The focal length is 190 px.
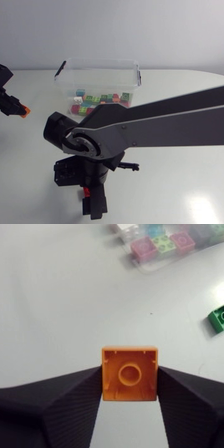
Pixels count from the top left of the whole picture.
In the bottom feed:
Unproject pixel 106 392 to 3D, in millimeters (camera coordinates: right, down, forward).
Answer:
(-4, 33, 108)

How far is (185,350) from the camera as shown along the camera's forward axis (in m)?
0.24

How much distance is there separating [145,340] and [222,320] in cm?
11.2

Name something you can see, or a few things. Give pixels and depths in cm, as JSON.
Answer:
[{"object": "orange brick", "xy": [129, 374], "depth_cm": 10.7}]

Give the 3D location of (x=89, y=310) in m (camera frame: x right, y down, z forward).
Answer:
(-0.032, -0.037, 0.272)

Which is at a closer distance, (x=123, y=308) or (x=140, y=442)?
(x=140, y=442)

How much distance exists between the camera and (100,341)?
259 mm

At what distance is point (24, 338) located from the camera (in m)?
0.27

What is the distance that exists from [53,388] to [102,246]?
0.949ft

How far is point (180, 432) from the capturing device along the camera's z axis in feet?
0.22

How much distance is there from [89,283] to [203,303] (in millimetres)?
177

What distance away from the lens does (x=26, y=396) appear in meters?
0.05

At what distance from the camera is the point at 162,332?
0.832 feet

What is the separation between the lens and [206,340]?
0.804ft

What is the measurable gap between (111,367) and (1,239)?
41.1 centimetres

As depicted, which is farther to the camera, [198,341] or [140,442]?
[198,341]

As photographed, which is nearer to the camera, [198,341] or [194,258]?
[198,341]

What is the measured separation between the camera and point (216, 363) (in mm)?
235
